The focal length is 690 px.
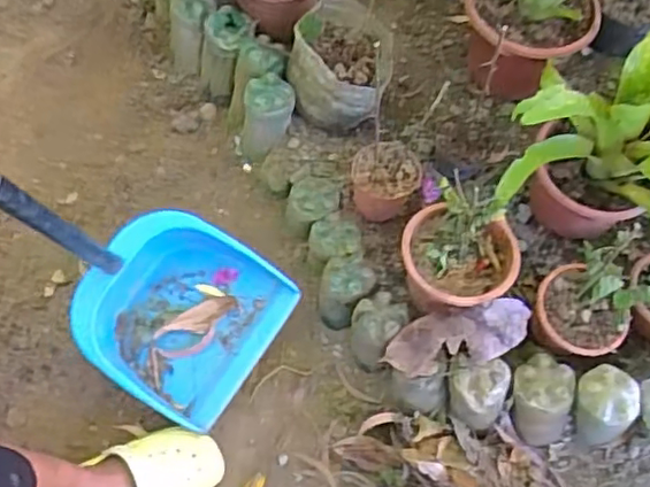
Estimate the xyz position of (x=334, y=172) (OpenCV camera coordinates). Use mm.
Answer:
(17, -130, 1278)

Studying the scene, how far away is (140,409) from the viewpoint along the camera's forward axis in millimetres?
1132

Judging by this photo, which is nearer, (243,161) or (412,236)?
(412,236)

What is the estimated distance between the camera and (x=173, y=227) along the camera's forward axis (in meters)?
1.069

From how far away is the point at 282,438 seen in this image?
113.5cm

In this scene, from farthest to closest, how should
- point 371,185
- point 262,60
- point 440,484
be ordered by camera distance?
point 262,60
point 371,185
point 440,484

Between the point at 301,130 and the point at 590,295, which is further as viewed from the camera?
the point at 301,130

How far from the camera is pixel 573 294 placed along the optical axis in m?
1.066

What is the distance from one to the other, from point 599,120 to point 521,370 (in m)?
0.396

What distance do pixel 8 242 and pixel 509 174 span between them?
2.930ft

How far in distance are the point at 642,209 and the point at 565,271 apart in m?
0.153

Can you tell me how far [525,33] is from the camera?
1.203 meters

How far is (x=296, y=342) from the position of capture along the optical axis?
1175 mm

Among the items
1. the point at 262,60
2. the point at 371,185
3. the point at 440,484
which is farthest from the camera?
the point at 262,60

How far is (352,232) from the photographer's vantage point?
1.199 m

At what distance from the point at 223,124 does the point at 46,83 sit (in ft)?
1.418

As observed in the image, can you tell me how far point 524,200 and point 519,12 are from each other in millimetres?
333

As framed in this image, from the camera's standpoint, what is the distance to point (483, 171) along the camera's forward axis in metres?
1.251

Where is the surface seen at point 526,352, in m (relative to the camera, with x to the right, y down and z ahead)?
(0.330, 0.178, 1.132)

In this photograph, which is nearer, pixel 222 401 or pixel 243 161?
pixel 222 401

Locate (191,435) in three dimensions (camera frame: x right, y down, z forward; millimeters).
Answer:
(-207, 299, 1081)

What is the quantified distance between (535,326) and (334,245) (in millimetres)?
349

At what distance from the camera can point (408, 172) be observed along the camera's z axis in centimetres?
117.4
